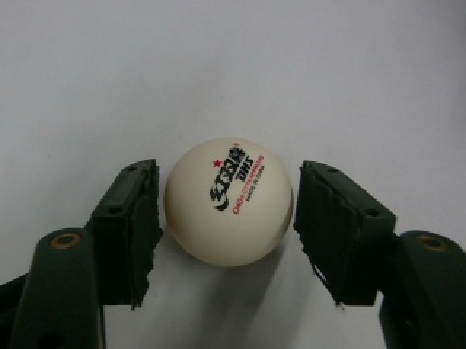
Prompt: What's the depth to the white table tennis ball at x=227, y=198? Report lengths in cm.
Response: Approximately 8 cm

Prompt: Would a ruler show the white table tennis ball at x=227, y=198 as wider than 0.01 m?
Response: Yes

